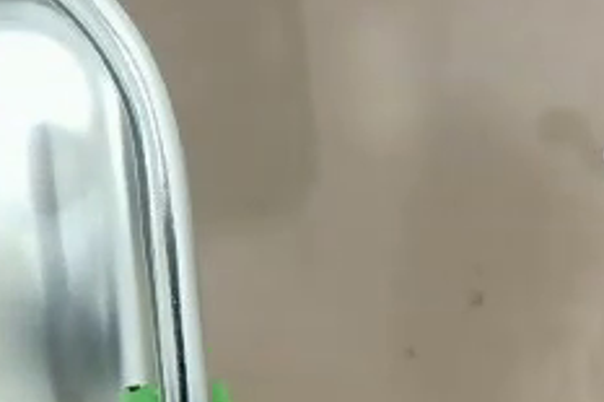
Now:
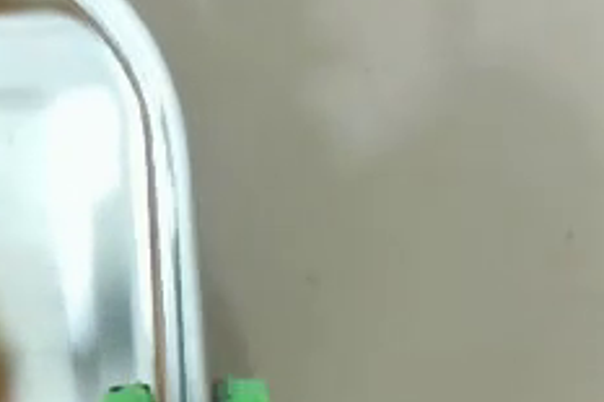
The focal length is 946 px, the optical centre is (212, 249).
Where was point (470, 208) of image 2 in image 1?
[421, 104]
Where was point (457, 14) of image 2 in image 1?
out of view
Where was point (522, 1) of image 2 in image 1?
out of view
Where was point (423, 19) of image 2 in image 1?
out of view
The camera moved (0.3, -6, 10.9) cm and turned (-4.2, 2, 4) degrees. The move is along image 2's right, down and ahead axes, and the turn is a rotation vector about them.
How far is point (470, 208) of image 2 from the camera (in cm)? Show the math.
Match in image 1: (421, 104)
Lens distortion: too large to triangulate
Depth by eye: about 16.5 cm
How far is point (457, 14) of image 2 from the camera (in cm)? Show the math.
Match in image 1: out of view, so can't triangulate
Depth by eye: about 15.7 cm
